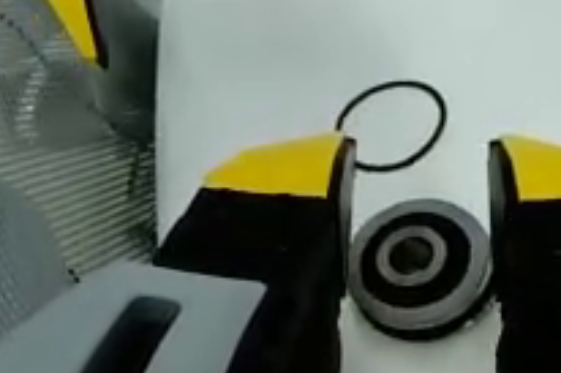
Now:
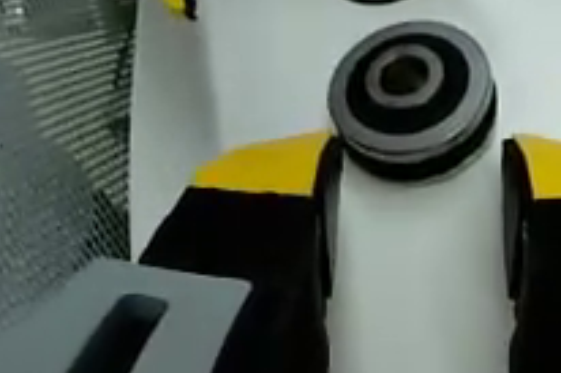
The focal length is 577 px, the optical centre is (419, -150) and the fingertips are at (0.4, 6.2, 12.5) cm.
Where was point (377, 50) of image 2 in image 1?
[385, 229]
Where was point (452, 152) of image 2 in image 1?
[456, 319]
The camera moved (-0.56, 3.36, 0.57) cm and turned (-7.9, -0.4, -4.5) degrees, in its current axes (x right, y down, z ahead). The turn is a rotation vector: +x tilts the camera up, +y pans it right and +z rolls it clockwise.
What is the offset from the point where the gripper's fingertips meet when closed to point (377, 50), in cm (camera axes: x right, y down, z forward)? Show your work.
Match in image 1: (385, 229)
Lens distortion: too large to triangulate
Depth ≈ 14.5 cm
Right of the camera ≈ -1.1 cm
Down from the camera ≈ 5.3 cm
Offset = (right, down, depth) - fingertips = (-1.1, 5.3, 14.5) - (0.4, 6.2, 12.5) = (-1.5, -0.9, 2.0) cm
If I closed now, would that point be between the fingertips? no
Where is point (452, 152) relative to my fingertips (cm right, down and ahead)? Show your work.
Match in image 1: (456, 319)
Lens distortion: too large to triangulate
Depth ≈ 12.2 cm
Right of the camera ≈ 0.8 cm
Down from the camera ≈ 7.1 cm
Offset = (right, down, depth) - fingertips = (0.8, 7.1, 12.2) - (0.4, 6.2, 12.5) = (0.4, 0.9, -0.3) cm
If I closed now, would that point be between the fingertips? yes
